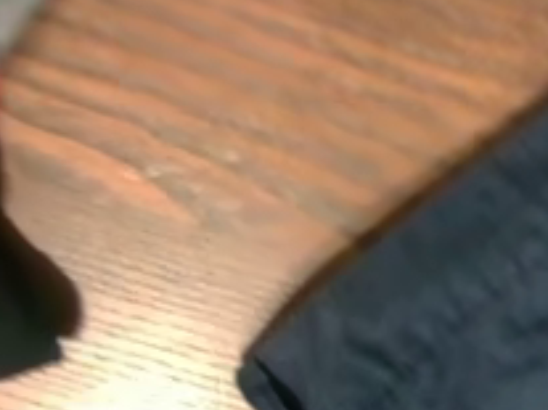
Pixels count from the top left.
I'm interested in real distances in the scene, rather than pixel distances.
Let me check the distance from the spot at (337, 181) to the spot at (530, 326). approximately 7.9 cm
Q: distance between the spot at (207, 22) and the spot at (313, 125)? approximately 4.6 cm
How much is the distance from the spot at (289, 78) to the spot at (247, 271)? approximately 6.3 cm
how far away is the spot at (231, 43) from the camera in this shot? approximately 27.3 cm
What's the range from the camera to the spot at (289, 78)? approximately 27.3 cm
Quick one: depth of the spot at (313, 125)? approximately 27.4 cm
